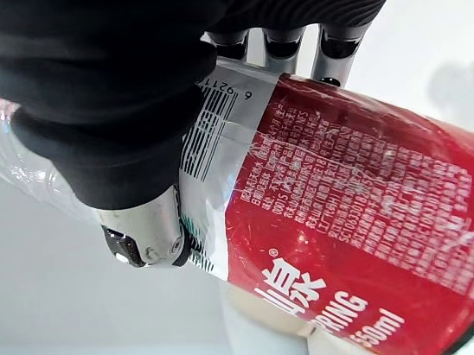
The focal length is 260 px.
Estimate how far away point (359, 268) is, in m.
0.072
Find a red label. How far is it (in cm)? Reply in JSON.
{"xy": [371, 214], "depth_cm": 7.2}
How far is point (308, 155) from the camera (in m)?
0.073
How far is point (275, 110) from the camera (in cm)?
7.4
